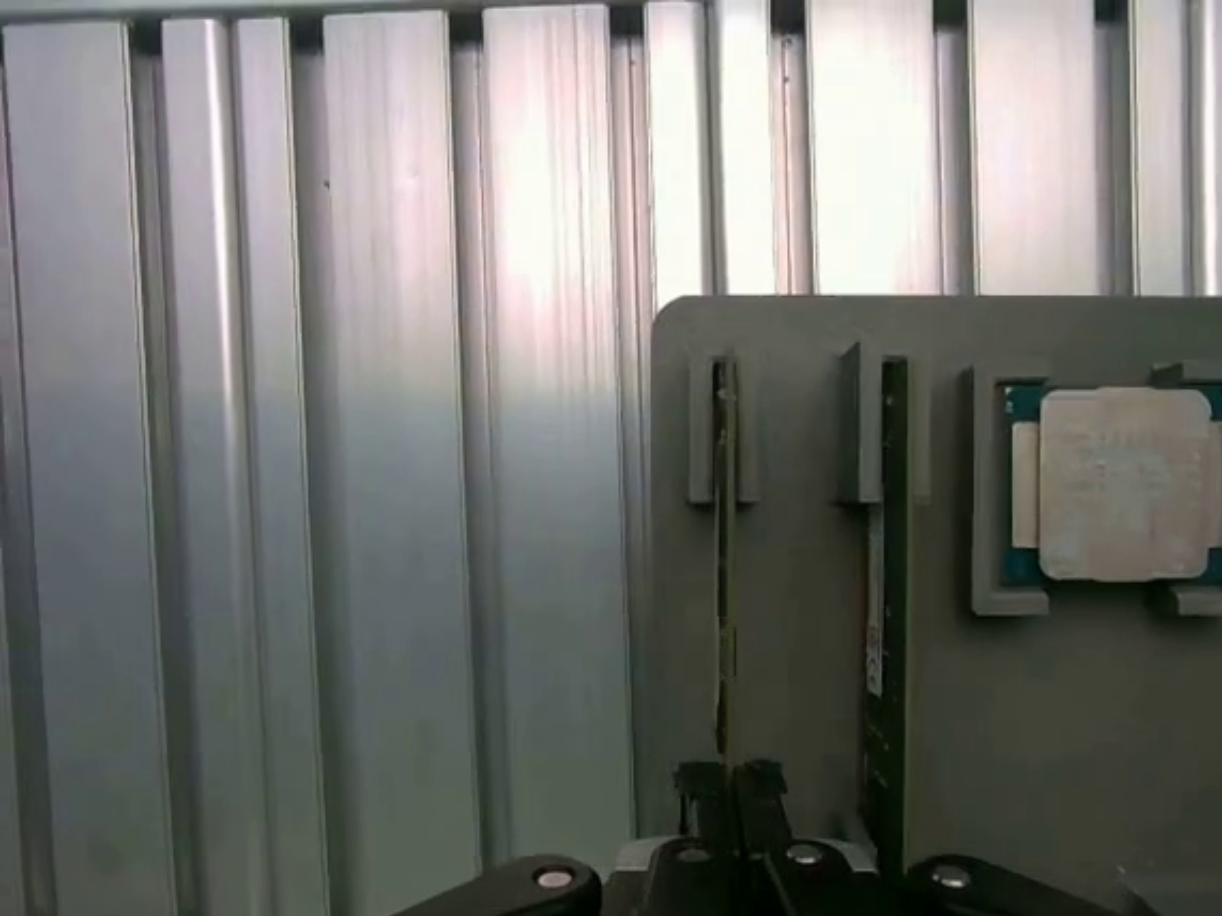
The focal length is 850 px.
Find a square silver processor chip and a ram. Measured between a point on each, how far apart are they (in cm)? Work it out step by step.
Square silver processor chip: pixel (1128, 482), depth ≈ 18.6 cm
Ram: pixel (726, 557), depth ≈ 19.4 cm
Difference in the image plane ≈ 9.1 cm
Depth difference = 19.4 - 18.6 = 0.8 cm
Total distance = √(difference in the image plane² + depth difference²) = √(9.1² + 0.8²) = 9.1 cm
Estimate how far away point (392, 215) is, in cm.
20.9
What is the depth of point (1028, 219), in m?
0.206
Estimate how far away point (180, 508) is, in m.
0.211
